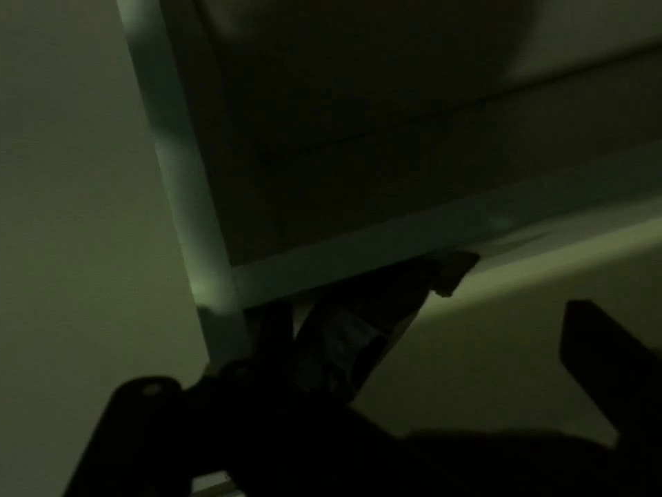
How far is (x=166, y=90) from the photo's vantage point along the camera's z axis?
0.16 meters

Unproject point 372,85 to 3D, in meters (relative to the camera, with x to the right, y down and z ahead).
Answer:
(0.037, -0.147, 0.457)

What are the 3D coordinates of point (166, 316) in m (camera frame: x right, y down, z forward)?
(-0.177, 0.073, 0.547)

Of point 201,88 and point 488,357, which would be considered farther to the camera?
point 488,357

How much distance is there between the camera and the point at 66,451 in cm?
55.1

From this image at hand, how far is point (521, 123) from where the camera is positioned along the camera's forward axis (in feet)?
1.86

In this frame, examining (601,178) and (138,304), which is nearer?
(601,178)

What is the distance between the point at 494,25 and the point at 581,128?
0.21 metres

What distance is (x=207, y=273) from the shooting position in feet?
0.49

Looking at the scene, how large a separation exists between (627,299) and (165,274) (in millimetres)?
494

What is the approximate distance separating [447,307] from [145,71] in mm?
444

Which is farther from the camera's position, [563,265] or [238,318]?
[563,265]

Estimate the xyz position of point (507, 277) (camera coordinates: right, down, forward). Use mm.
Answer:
(192, 32, 548)

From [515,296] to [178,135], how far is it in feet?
1.53

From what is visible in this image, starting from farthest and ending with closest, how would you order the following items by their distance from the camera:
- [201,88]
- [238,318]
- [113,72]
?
1. [113,72]
2. [201,88]
3. [238,318]

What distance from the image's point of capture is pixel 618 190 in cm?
15.9

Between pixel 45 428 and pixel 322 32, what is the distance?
19.56 inches

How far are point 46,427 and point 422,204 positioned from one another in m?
0.47

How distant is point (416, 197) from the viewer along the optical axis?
1.813ft

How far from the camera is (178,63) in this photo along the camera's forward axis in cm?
16.7

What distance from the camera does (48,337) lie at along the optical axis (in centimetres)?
54.0

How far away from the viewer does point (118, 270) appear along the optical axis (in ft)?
1.75

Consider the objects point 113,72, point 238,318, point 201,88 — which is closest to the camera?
point 238,318
